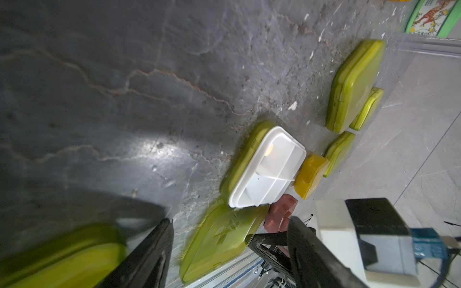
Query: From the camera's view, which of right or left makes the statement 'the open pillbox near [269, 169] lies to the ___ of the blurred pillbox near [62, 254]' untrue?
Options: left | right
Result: left
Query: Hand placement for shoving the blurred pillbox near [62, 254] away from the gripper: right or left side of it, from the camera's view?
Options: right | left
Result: right
